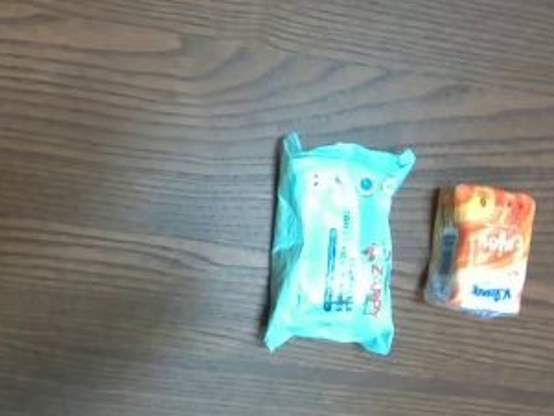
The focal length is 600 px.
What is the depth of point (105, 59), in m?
0.357
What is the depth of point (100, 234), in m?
0.363
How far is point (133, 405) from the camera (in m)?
0.372
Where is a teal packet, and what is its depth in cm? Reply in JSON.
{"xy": [343, 177], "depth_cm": 35.3}
